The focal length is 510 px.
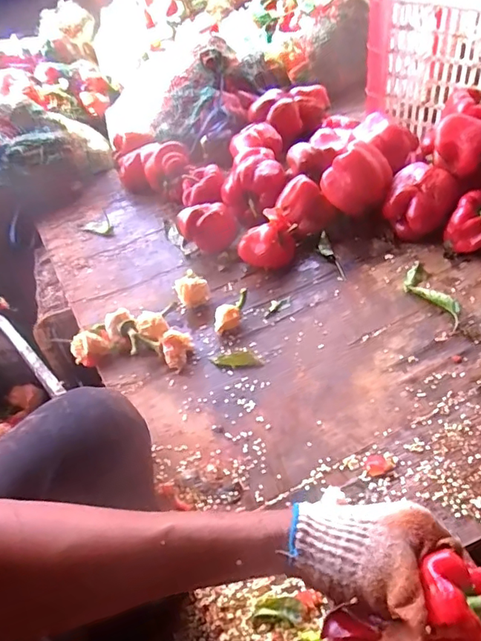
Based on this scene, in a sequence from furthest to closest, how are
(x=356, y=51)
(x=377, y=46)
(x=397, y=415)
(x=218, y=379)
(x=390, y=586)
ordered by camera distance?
(x=356, y=51), (x=377, y=46), (x=218, y=379), (x=397, y=415), (x=390, y=586)

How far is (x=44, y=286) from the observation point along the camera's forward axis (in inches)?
35.61

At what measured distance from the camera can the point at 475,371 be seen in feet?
2.008

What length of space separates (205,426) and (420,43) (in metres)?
0.767

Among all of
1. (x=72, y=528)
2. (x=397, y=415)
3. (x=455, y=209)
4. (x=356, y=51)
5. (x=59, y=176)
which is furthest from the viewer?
(x=356, y=51)

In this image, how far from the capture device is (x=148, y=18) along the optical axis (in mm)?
1407

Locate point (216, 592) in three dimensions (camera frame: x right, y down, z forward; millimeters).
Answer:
(-23, 258, 469)

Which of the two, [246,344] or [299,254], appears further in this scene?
[299,254]

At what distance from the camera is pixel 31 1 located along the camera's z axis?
1.534 m

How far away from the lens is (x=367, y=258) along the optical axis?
0.804 m

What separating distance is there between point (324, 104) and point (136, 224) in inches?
20.31

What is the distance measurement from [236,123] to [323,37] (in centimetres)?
38.8

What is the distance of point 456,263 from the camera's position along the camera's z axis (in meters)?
0.763

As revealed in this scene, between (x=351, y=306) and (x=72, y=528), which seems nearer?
(x=72, y=528)

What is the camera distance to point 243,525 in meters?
0.331

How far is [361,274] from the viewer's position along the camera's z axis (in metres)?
0.768

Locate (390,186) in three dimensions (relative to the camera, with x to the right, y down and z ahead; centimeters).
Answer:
(22.9, -20.4, 77.5)

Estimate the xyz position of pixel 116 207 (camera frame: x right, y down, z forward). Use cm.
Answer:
(-23.6, -21.6, 101.9)

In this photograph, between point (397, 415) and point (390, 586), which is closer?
point (390, 586)

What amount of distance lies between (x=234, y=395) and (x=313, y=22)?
1.049 metres

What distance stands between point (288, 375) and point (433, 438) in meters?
0.192

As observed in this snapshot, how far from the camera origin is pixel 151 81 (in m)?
1.301

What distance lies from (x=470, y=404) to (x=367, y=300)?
0.214 m
